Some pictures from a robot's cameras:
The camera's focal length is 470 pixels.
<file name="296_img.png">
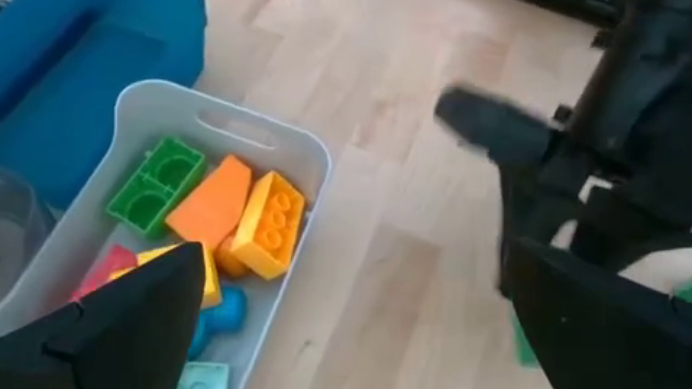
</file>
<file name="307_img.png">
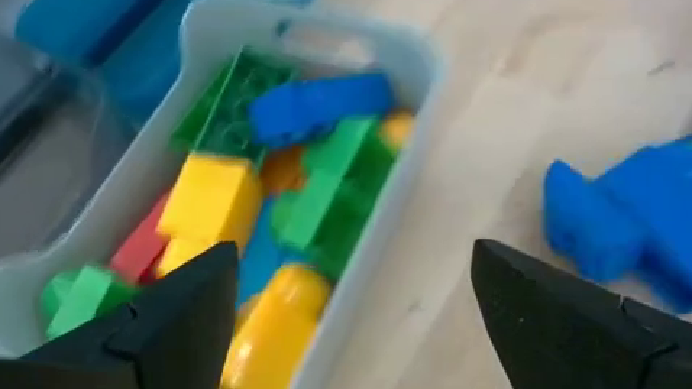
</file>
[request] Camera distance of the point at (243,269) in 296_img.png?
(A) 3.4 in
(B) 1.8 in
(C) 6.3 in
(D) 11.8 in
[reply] D
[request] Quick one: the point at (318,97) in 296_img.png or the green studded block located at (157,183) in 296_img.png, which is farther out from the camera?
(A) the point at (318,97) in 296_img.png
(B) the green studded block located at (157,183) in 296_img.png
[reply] A
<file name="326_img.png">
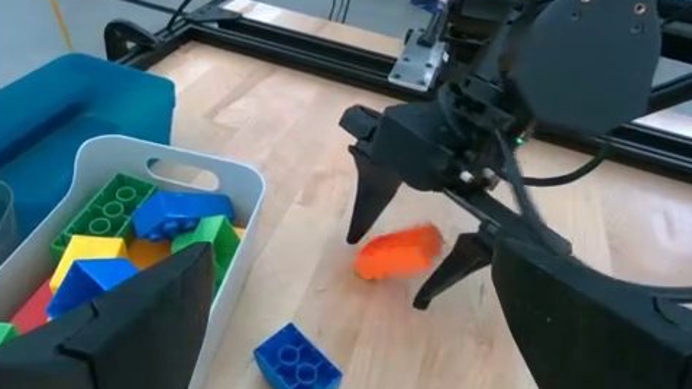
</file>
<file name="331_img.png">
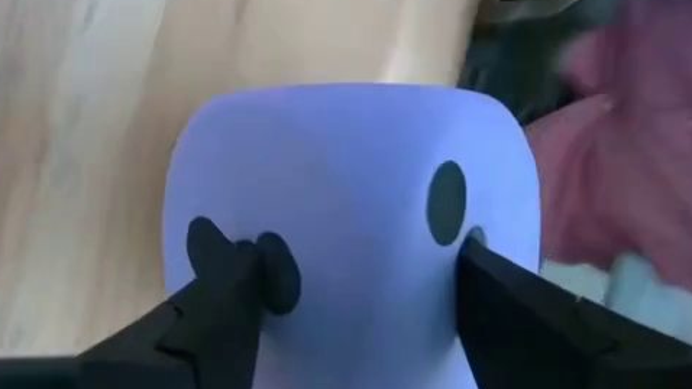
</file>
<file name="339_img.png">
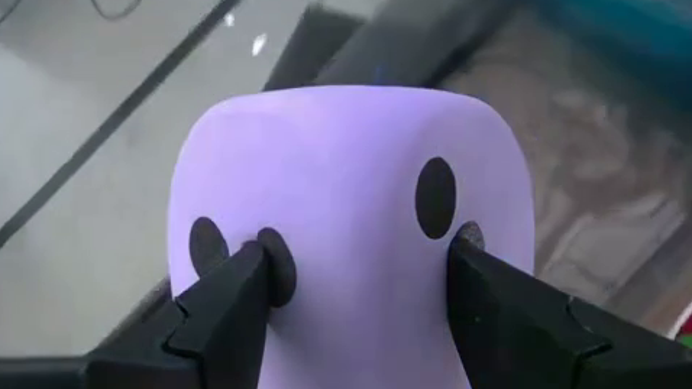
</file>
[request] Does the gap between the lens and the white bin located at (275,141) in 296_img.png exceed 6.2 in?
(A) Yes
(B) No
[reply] A
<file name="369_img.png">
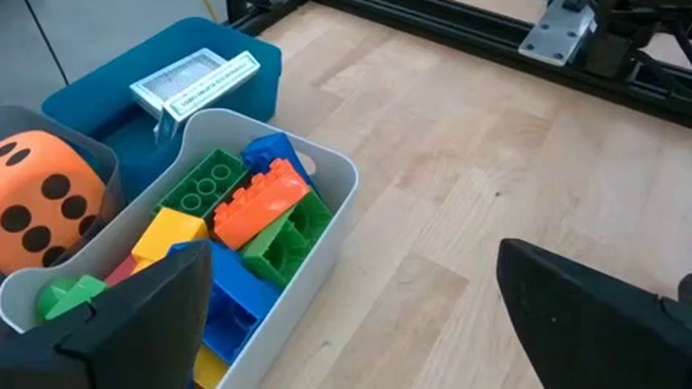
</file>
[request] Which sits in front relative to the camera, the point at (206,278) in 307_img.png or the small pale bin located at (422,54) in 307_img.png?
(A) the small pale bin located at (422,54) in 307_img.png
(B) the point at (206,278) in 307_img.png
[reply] B
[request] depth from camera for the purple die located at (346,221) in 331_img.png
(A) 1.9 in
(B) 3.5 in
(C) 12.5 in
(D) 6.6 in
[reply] B
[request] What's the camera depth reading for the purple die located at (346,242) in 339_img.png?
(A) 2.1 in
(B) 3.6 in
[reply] B
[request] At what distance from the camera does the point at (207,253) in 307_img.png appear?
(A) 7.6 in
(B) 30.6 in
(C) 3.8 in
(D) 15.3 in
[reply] C
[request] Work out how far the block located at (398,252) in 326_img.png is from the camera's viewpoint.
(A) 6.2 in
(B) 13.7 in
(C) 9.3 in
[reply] B
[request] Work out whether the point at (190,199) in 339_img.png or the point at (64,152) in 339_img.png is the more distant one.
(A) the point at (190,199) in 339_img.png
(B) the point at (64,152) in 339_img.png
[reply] B
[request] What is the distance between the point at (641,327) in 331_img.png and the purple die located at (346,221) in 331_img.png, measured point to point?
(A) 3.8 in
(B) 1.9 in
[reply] B
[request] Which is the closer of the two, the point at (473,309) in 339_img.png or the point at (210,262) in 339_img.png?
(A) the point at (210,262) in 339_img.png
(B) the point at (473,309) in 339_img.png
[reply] B
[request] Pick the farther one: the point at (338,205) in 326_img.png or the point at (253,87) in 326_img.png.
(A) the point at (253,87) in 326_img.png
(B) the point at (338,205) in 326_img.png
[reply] A
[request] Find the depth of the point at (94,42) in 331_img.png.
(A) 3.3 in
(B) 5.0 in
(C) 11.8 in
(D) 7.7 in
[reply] B
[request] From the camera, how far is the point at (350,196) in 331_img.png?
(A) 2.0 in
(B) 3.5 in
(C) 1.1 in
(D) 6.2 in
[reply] B
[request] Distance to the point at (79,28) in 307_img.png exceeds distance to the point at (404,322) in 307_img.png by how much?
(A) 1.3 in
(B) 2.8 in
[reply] B
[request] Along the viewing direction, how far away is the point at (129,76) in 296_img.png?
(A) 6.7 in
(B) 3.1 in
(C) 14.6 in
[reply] C
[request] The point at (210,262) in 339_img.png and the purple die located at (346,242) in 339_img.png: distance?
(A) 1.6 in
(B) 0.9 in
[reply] A
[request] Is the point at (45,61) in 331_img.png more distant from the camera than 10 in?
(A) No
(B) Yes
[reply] A
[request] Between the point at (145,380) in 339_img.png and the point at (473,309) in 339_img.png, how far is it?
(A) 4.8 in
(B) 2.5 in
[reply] B
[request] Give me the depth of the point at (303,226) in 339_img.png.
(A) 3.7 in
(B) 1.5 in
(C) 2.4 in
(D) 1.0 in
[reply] A
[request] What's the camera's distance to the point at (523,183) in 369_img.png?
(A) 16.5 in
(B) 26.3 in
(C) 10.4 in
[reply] A
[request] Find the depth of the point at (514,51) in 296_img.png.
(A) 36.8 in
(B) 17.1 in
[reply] B
